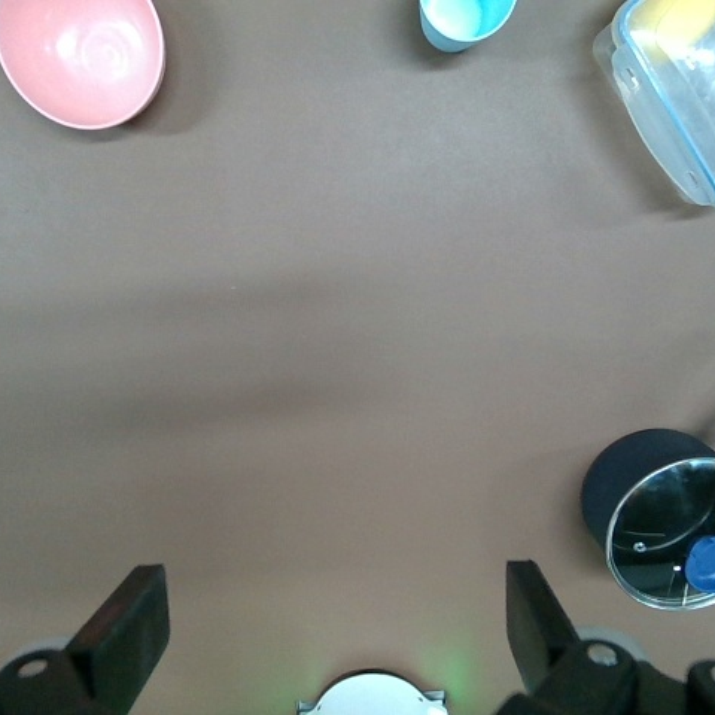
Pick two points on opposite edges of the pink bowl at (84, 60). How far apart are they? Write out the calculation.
True size ≈ 12.9 cm
Opposite edges: (2, 64), (163, 64)
Size in pixels = 163 − 2 = 161 px
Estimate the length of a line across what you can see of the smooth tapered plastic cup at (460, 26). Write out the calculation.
True size ≈ 6.6 cm
Opposite edges: (422, 26), (501, 26)
Size in pixels = 501 − 422 = 79 px
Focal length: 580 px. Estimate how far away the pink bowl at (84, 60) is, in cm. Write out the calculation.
Depth = focal length × true size / size in pixels = 580 × 12.9 / 161 = 46.5 cm
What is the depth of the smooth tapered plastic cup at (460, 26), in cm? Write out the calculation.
Depth = focal length × true size / size in pixels = 580 × 6.6 / 79 = 48.5 cm
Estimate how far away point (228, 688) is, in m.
0.71
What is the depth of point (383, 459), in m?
0.63
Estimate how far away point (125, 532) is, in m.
0.65
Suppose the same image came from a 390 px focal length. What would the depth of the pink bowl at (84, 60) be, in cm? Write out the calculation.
Depth = focal length × true size / size in pixels = 390 × 12.9 / 161 = 31.2 cm
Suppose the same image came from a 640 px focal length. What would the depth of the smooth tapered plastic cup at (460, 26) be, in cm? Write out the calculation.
Depth = focal length × true size / size in pixels = 640 × 6.6 / 79 = 53.5 cm
